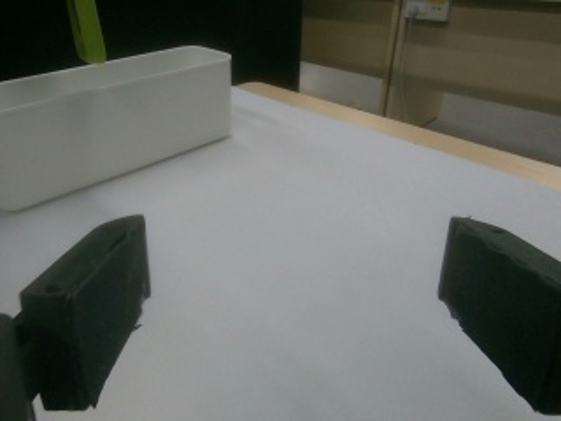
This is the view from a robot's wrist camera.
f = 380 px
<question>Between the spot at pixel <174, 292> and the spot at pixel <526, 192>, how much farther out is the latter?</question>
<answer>4.0 inches</answer>
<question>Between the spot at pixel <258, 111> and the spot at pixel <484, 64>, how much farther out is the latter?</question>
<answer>39.2 inches</answer>
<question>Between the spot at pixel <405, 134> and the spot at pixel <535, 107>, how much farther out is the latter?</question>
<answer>38.6 inches</answer>
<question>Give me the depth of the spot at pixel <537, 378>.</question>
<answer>2.9 inches</answer>
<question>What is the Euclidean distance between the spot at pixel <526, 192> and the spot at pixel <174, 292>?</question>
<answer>12.8 inches</answer>
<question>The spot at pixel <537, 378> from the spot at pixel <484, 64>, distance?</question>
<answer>69.1 inches</answer>
